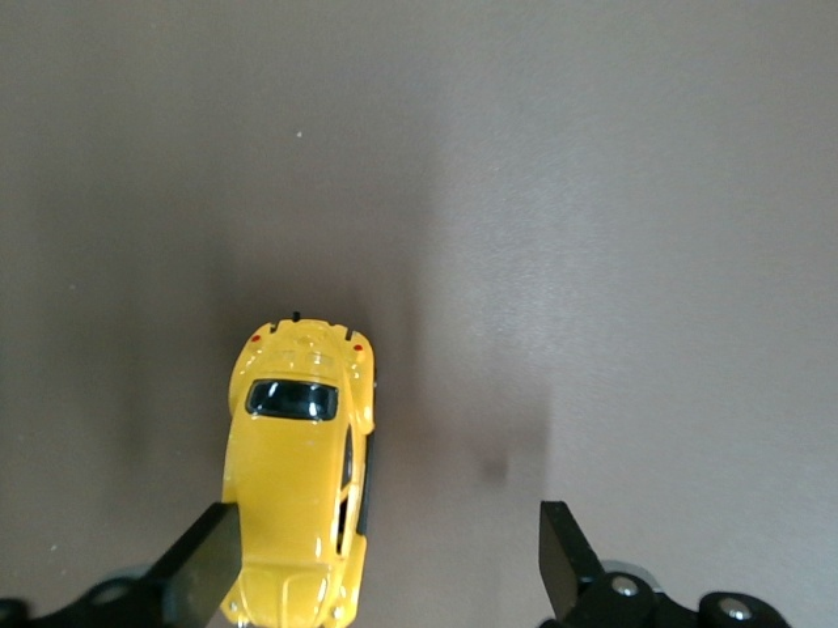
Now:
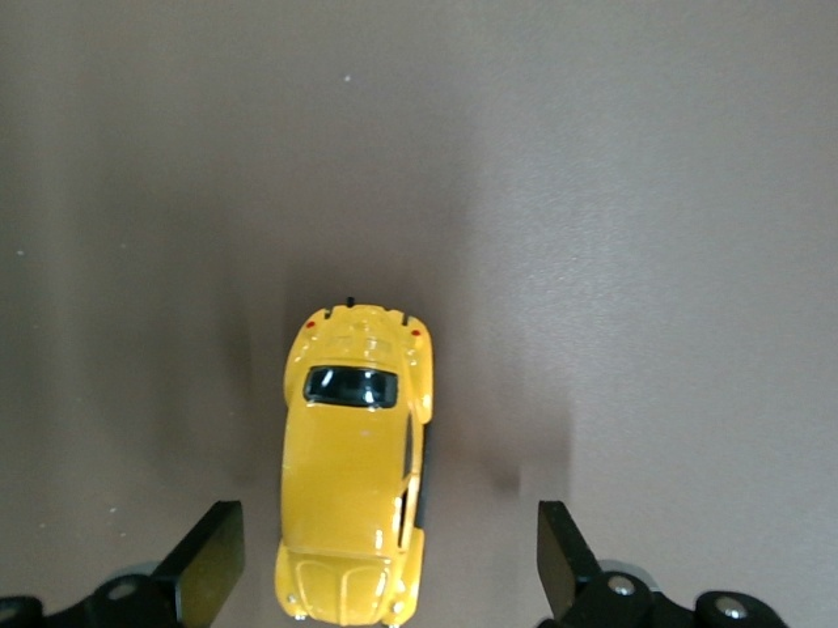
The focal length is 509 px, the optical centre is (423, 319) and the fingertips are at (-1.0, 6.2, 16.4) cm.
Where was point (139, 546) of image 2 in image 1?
[86, 558]
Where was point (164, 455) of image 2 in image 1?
[111, 467]
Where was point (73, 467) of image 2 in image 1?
[20, 482]
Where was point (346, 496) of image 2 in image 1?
[287, 506]
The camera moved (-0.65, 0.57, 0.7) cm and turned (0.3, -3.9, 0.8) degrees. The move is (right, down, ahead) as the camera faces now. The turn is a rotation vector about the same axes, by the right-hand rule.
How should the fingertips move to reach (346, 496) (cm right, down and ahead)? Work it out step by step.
Same point in image 1: (287, 506)
Lens distortion: small
Corrected for the turn = (287, 506) rotated by (-0.3, 3.9, -0.8) degrees = (326, 508)
Disparity in x = 326 - 346 = -20 px
Pixels from centre = 326 - 423 = -97 px
Depth = (focal length · move right - pixels from centre · move ahead) / disparity = (509 · (-0.65) - (-97) · 0.7) / (-20) = (-330.85 - (-67.9)) / (-20) = -262.95 / (-20) = 13.1 cm
Right of the camera = (x - centre x) · depth / focal length = (346 - 423) · 13.1 / 509 = -2.0 cm
Down from the camera = (y - centre y) · depth / focal length = (496 - 319) · 13.1 / 509 = 4.6 cm
Offset = (right, down, depth) - fingertips = (-2.0, 4.6, 13.1) - (-1.0, 6.2, 16.4) = (-1.0, -1.6, -3.3) cm
Between the fingers? no
